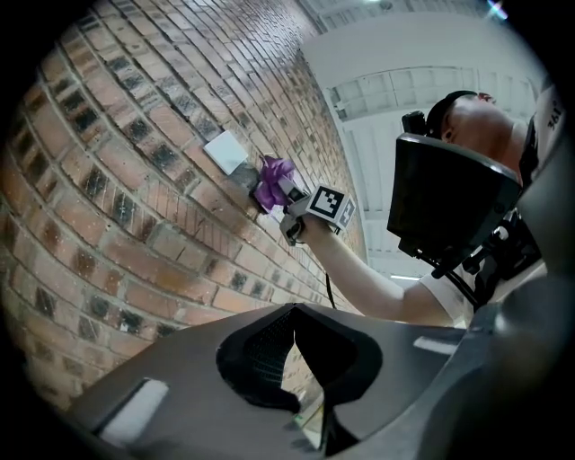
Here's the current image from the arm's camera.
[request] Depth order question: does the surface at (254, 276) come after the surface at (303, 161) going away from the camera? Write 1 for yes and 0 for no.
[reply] 0
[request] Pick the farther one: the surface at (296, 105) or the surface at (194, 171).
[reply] The surface at (296, 105).
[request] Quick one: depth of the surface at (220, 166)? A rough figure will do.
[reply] 11 inches.
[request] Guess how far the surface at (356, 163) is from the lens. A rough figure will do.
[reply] 57 inches.
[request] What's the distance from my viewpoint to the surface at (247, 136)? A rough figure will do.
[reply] 13 inches.
